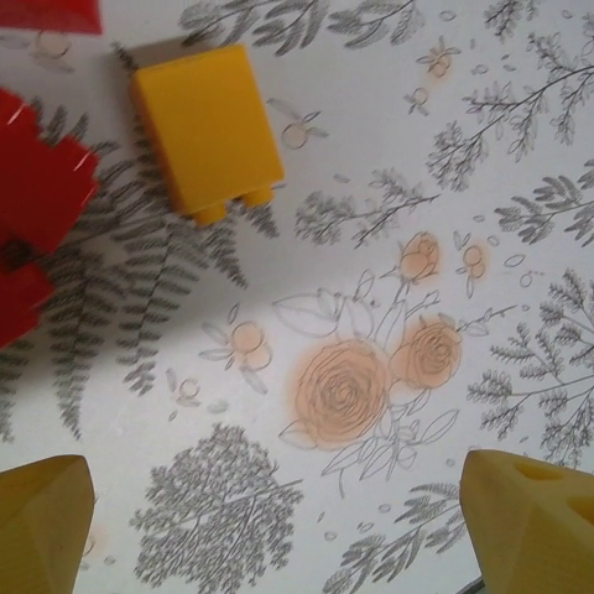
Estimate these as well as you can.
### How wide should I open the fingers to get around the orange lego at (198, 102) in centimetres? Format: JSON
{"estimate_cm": 3.2}

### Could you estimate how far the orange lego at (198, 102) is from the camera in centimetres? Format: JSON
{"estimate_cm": 12.8}

